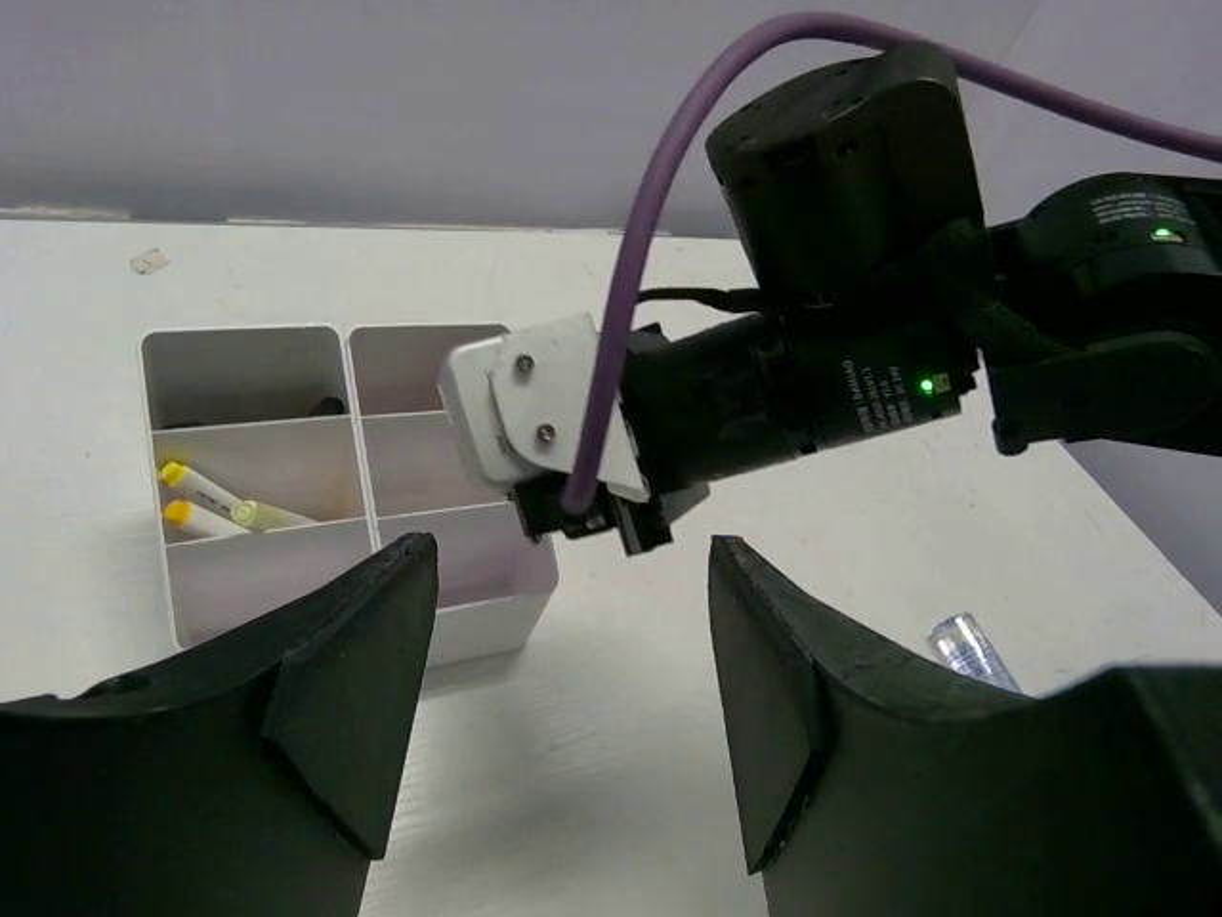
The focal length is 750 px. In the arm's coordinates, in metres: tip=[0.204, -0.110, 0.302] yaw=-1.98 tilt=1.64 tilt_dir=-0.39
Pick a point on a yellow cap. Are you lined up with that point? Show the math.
Yellow cap: pixel (172, 472)
Spot straight below the gripper: (397, 904)
Error right in the picture ≈ -0.148 m
Error up in the picture ≈ 0.154 m
Picture right, in the arm's axes = (cos(yaw), sin(yaw)) = (cos(-1.98), sin(-1.98)) = (-0.398, -0.917)
Picture up, in the arm's axes = (-sin(yaw), cos(yaw)) = (0.917, -0.398)
Move = error right × picture right + error up × picture up = -0.148 × (-0.398, -0.917) + 0.154 × (0.917, -0.398) = (0.200, 0.074) m
Target = tip + move = (0.204, -0.110) + (0.200, 0.074) = (0.404, -0.036) m
Length of the move = √(0.200² + 0.074²) = 0.213 m
Lined up (within 0.02 m)? 0.213 ≥ 0.02, so no
